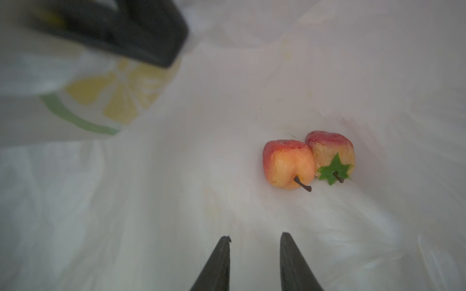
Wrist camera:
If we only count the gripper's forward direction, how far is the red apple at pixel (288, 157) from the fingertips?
roughly 9.2 centimeters
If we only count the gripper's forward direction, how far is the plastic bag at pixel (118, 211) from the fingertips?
roughly 6.8 centimeters
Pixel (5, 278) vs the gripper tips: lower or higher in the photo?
lower
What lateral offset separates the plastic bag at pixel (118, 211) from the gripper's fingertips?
13.0 centimeters left
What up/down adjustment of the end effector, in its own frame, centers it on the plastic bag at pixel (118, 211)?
5.0 centimeters down
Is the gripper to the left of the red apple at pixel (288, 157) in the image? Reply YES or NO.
YES
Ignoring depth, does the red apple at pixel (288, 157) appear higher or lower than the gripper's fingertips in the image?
higher
